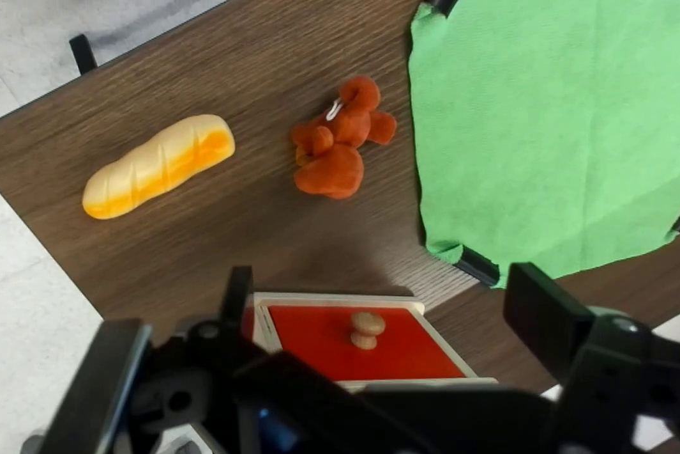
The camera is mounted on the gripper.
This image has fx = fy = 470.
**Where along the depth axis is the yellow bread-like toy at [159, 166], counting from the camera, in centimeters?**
28.1 cm

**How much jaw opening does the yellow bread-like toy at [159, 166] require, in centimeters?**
3.2 cm

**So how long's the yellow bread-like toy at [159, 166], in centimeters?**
10.1 cm

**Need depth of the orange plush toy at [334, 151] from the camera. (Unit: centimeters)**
29.6 cm

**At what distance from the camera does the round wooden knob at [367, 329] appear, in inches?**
12.2 in

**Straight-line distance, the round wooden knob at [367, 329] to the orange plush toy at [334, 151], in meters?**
0.119 m

